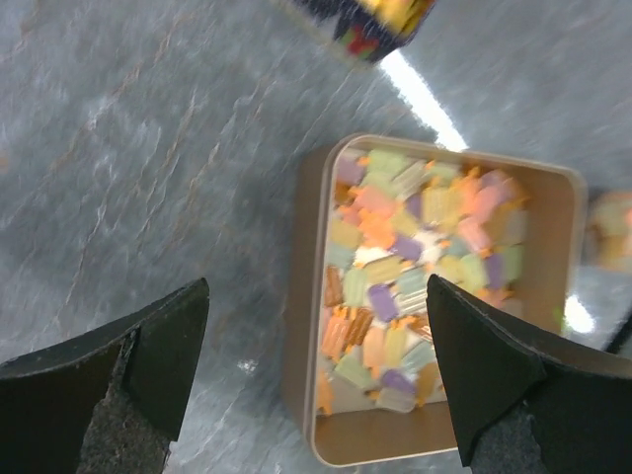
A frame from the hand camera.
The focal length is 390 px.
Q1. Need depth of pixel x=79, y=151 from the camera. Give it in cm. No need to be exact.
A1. 21

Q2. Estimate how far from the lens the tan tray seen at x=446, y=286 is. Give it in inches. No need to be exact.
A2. 5

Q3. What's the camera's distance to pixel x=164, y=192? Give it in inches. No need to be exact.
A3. 9

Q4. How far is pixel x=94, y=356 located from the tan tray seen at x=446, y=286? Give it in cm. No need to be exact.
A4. 11

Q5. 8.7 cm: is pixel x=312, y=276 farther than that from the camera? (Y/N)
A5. Y.

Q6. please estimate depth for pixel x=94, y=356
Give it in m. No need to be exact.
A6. 0.08

